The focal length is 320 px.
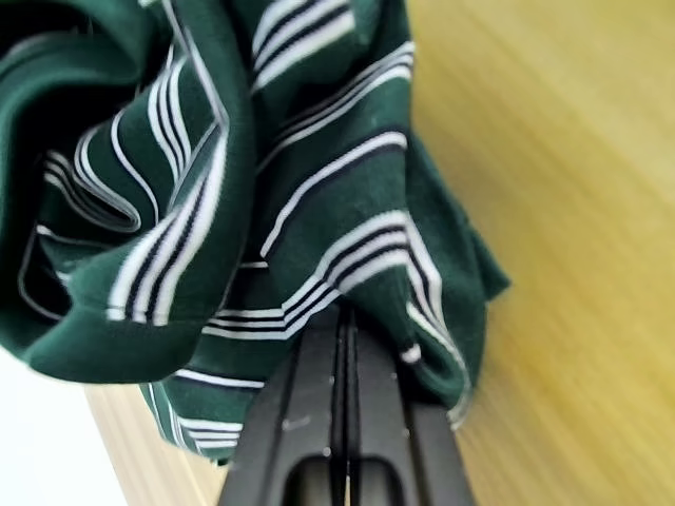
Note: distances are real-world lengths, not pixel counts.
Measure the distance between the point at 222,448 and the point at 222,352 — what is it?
38mm

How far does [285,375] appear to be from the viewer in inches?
2.54

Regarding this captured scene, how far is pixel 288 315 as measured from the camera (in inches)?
3.81

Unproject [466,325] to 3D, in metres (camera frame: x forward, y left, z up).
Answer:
(0.085, -0.034, -0.014)

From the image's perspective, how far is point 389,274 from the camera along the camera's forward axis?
0.074 metres

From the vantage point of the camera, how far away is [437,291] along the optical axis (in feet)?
0.258

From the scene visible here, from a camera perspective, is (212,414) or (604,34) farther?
(212,414)

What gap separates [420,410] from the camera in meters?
0.061

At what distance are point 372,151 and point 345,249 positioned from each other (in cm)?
2.4

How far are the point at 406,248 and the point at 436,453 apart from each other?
1.64 inches

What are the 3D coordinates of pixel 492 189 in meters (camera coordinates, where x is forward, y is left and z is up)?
(0.095, -0.045, 0.025)

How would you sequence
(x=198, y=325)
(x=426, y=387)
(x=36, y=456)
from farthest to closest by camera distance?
(x=36, y=456), (x=198, y=325), (x=426, y=387)

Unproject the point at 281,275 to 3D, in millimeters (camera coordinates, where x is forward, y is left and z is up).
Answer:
(95, 18, -1)

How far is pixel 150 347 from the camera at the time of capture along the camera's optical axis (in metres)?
0.086

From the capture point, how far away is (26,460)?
1.466 feet

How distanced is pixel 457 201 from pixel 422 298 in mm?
29

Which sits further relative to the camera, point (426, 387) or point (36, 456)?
point (36, 456)

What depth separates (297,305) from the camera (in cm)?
9.4

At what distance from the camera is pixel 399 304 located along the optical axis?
7.3 centimetres

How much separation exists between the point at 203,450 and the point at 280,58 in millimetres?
131

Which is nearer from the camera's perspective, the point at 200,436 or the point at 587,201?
the point at 587,201

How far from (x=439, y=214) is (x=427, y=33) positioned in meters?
0.061

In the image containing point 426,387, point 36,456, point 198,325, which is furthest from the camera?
point 36,456
